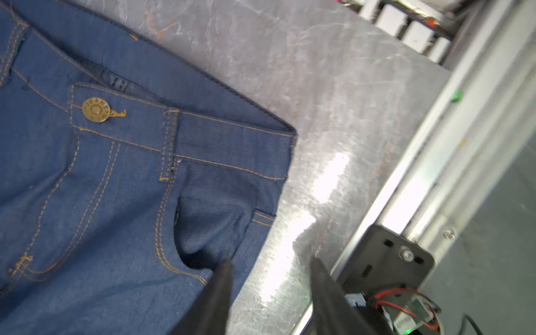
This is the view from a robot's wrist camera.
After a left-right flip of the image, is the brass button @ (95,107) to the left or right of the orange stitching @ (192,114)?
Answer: Right.
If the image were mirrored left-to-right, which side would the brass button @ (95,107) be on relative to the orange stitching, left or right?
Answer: Right.
